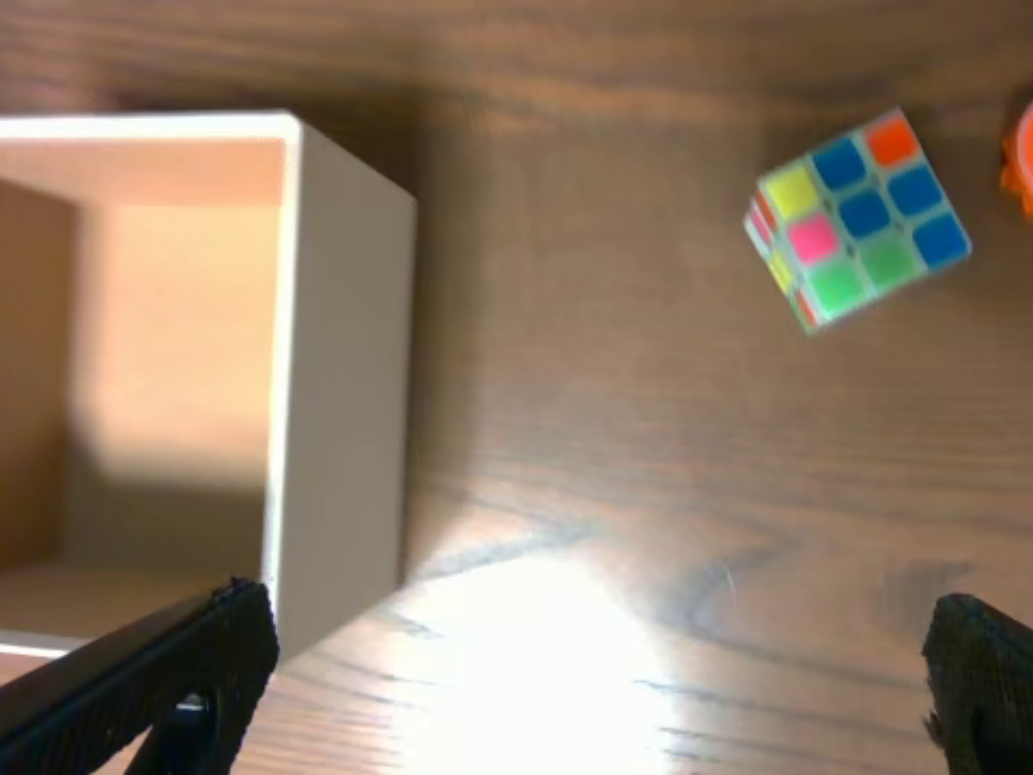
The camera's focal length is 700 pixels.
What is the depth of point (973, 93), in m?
0.289
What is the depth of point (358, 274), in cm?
27.1
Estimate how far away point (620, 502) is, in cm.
30.8
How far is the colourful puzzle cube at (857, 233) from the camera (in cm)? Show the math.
Physical size ~ 5.5 cm
Endpoints: (816, 151), (886, 291)
Size in pixels = sqrt((886 - 816)**2 + (291 - 151)**2) = 157 px
Distance from the camera = focal length * physical size / size in pixels = 700 * 5.5 / 157 = 24.5 cm
